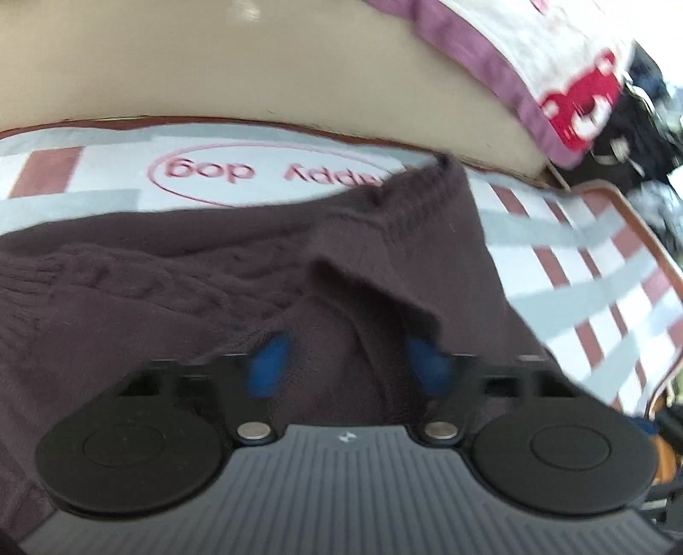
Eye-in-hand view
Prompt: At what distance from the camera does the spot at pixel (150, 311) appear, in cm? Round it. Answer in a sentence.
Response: The distance from the camera to the spot at pixel (150, 311) is 15 centimeters.

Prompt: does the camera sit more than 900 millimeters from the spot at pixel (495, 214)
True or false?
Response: False.

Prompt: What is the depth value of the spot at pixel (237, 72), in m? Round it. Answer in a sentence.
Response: The distance from the camera to the spot at pixel (237, 72) is 0.24 meters.

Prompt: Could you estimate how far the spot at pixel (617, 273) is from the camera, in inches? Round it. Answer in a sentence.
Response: The spot at pixel (617, 273) appears at a camera distance of 21 inches.

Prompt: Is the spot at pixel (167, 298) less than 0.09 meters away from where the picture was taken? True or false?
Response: False.

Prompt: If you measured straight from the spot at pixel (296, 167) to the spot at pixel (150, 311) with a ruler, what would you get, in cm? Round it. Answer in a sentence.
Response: As the crow flies, the spot at pixel (296, 167) to the spot at pixel (150, 311) is 21 centimeters.

